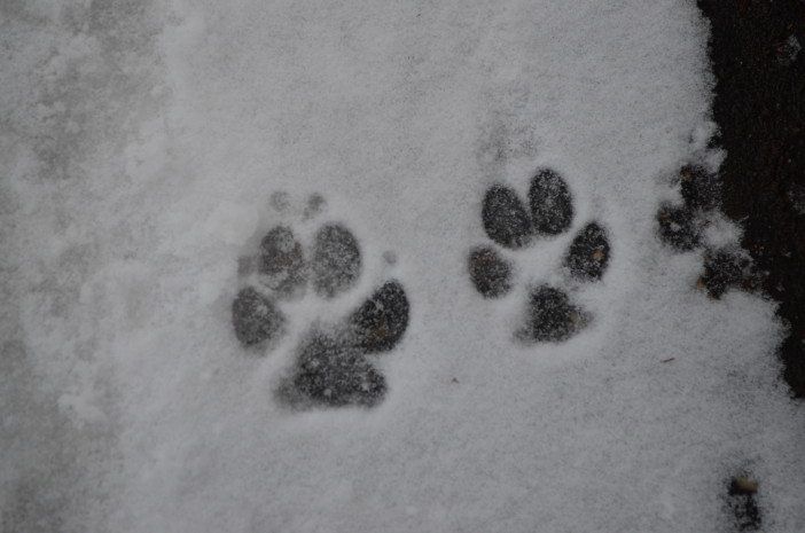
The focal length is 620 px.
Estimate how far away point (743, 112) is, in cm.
24.4
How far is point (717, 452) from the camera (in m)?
0.248
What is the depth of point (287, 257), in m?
0.254
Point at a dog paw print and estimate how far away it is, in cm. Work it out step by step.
Position in the image: (330, 335)
Opposite edges: (282, 204), (365, 406)
Span in pixels = √((365 − 282)² + (406 − 204)²) = 218 px
Real span ≈ 8.9 cm
Distance = focal length × real span / span in pixels = 620 × 8.9 / 218 = 25.3 cm
